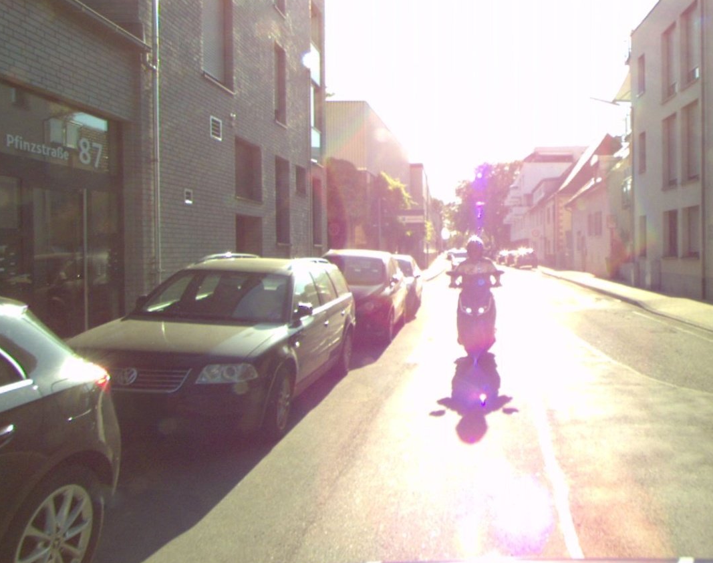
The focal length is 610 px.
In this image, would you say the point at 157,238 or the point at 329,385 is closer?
the point at 329,385

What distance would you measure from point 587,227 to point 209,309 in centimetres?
3111

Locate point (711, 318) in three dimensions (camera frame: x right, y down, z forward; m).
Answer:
(8.18, 0.88, 12.70)

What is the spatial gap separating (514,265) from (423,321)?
44.5 metres

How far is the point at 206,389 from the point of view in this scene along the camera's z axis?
4.76 metres

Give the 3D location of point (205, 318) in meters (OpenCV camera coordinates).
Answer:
(-1.54, 0.39, 7.15)

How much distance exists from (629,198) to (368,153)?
1326 centimetres

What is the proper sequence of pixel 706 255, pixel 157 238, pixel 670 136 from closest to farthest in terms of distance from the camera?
pixel 157 238 → pixel 706 255 → pixel 670 136

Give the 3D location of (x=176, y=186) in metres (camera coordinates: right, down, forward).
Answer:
(-2.84, -1.59, 10.91)

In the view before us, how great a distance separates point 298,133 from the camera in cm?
1757

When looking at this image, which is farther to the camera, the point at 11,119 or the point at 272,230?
the point at 272,230

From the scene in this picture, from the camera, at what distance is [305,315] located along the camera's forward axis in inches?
258

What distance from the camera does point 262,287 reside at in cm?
642

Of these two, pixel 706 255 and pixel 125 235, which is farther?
pixel 706 255

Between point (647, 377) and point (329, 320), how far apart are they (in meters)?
4.09

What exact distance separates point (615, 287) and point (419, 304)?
958 centimetres

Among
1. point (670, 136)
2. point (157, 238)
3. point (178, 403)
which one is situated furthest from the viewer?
point (670, 136)

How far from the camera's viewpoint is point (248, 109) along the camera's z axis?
14.0m

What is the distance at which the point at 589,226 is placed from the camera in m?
33.1

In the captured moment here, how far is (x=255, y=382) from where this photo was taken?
197 inches

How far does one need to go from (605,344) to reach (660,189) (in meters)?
12.1

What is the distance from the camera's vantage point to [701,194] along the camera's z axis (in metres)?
15.7

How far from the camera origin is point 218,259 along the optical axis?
1257cm
